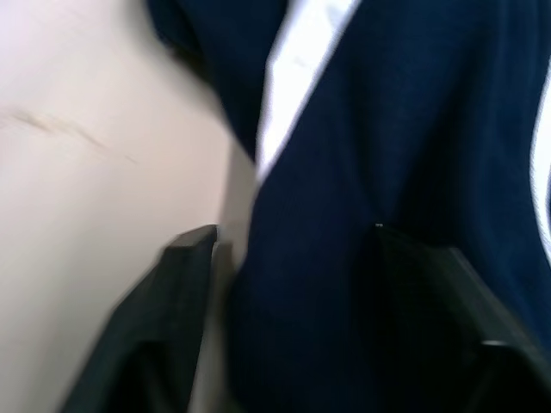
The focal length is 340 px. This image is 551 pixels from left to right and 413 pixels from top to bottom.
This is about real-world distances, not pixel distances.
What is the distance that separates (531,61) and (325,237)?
9.0cm

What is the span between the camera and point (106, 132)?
11.9 centimetres

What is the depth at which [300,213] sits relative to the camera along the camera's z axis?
94 mm

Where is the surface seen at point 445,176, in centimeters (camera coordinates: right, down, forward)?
(4.7, -0.8, 9.0)

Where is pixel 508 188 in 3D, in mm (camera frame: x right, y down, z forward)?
(66, -5, 94)

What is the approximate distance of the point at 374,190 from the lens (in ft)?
0.317

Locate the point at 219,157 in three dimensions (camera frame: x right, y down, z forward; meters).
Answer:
(-0.018, -0.018, 0.122)

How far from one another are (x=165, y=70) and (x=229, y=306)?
9.9cm

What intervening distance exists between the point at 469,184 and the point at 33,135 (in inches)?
5.34

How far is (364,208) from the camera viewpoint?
0.315 feet

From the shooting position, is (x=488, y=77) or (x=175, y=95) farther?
(x=175, y=95)

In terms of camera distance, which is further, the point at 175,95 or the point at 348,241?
the point at 175,95

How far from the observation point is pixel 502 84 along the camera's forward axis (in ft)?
0.325

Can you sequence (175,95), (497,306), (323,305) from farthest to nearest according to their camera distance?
(175,95), (323,305), (497,306)

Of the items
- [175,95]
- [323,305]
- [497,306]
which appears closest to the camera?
[497,306]

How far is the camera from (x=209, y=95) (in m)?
0.134

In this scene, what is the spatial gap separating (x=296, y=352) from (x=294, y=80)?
76 mm

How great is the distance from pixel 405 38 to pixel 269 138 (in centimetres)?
4.9

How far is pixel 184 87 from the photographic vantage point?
134 mm

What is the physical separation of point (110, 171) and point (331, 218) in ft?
0.244

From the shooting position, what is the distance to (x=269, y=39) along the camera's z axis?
10.6cm

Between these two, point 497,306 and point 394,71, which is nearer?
point 497,306

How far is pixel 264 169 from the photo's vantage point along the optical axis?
0.315 ft
